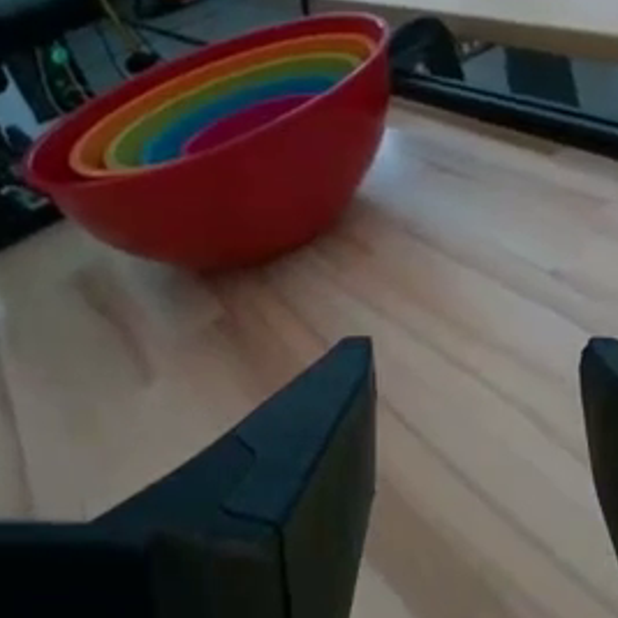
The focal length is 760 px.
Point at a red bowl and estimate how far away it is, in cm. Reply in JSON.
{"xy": [214, 209], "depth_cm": 43.2}
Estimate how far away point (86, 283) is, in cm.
56.9
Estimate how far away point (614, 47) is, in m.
0.591
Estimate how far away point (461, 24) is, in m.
0.756
